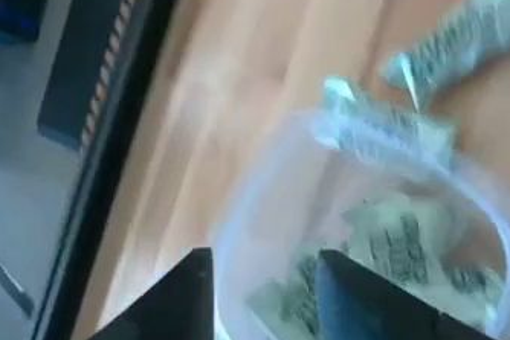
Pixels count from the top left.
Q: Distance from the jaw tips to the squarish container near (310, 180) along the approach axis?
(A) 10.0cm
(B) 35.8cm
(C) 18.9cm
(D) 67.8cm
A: (A) 10.0cm
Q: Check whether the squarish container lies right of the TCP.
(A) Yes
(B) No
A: (A) Yes
